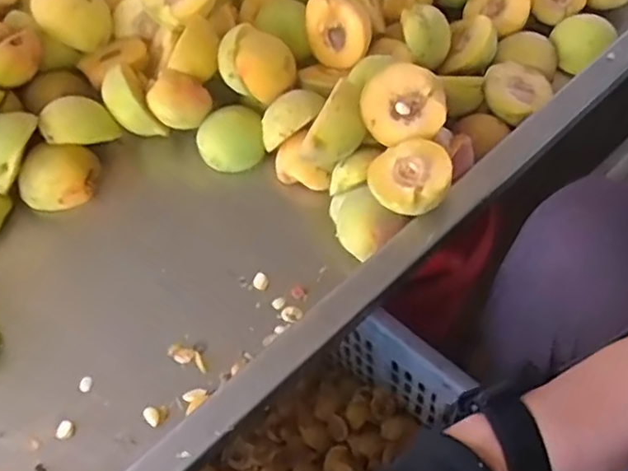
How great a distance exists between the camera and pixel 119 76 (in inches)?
22.32

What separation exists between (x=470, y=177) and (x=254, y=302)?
189mm

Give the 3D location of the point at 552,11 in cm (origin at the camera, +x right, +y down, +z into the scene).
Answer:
(22.3, -21.0, 59.9)

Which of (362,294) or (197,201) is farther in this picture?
(197,201)

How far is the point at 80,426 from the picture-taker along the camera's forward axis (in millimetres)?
468

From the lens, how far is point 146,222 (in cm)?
55.8

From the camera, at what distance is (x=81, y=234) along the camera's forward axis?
56.5 centimetres

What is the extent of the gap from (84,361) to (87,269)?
8.0cm

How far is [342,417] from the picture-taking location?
754 millimetres

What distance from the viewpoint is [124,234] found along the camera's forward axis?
1.824ft

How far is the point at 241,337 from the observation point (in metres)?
0.492

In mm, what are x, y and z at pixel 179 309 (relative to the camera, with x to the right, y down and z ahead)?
(-100, 56, 508)

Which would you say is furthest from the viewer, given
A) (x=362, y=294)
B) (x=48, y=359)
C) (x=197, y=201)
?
(x=197, y=201)

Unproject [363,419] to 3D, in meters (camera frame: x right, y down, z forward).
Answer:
(0.056, 0.210, 0.744)

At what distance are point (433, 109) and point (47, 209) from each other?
325mm

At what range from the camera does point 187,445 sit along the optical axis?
16.00 inches

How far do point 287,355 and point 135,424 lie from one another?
12.1 cm

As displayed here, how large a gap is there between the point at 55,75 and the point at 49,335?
0.240 m

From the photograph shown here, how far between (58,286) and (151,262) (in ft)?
0.237

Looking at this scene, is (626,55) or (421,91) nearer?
(421,91)

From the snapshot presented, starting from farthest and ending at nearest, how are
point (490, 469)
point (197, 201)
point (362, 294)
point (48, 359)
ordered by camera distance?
point (197, 201) > point (48, 359) > point (362, 294) > point (490, 469)

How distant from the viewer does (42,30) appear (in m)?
0.593

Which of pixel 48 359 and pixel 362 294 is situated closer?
pixel 362 294
